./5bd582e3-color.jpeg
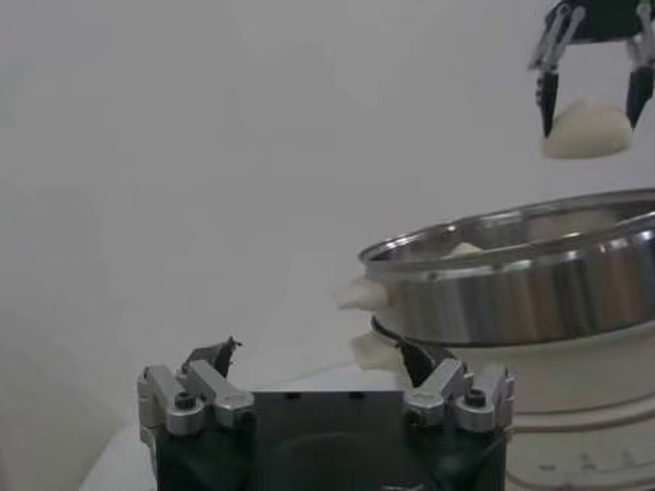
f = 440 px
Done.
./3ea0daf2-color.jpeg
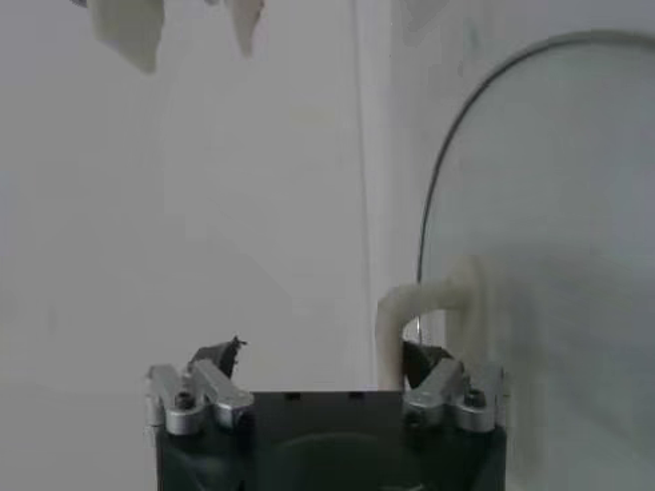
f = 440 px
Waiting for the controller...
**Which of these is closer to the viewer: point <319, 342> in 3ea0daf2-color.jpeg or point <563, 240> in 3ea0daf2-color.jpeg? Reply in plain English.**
Of point <319, 342> in 3ea0daf2-color.jpeg and point <563, 240> in 3ea0daf2-color.jpeg, the shallower in depth is point <563, 240> in 3ea0daf2-color.jpeg.

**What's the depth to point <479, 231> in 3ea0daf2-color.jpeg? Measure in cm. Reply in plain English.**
In camera coordinates, point <479, 231> in 3ea0daf2-color.jpeg has a depth of 26.2cm.

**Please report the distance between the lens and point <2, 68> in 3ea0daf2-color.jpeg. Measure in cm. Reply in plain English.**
The camera sees point <2, 68> in 3ea0daf2-color.jpeg at a depth of 46.5cm.

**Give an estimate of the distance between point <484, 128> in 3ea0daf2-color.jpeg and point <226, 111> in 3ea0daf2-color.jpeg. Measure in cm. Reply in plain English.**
The straight-line distance between point <484, 128> in 3ea0daf2-color.jpeg and point <226, 111> in 3ea0daf2-color.jpeg is 34.4cm.

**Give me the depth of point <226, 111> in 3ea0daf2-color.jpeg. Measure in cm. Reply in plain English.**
The z-distance from the camera to point <226, 111> in 3ea0daf2-color.jpeg is 50.8cm.

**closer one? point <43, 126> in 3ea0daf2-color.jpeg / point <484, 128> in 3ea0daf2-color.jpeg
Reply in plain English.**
Of point <43, 126> in 3ea0daf2-color.jpeg and point <484, 128> in 3ea0daf2-color.jpeg, the one in front from the camera's view is point <484, 128> in 3ea0daf2-color.jpeg.

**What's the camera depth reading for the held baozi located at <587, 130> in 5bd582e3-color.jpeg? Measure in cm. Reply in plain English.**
The held baozi located at <587, 130> in 5bd582e3-color.jpeg is at a depth of 41.8cm.

